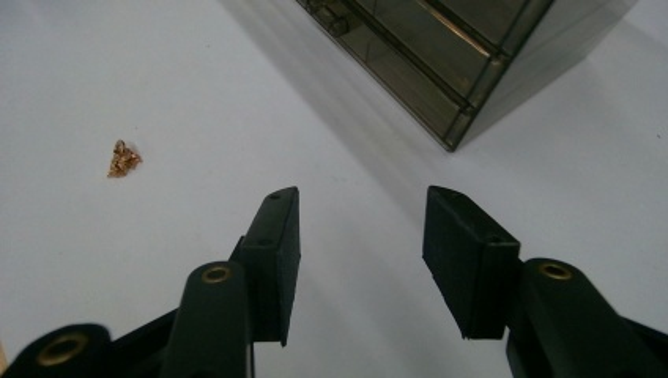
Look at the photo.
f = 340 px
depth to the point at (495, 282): 0.07 meters
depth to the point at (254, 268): 0.07 meters
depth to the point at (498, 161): 0.20 meters
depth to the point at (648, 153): 0.20 meters
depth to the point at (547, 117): 0.21 meters
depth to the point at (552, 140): 0.20 meters
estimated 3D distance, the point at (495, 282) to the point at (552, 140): 0.17 meters
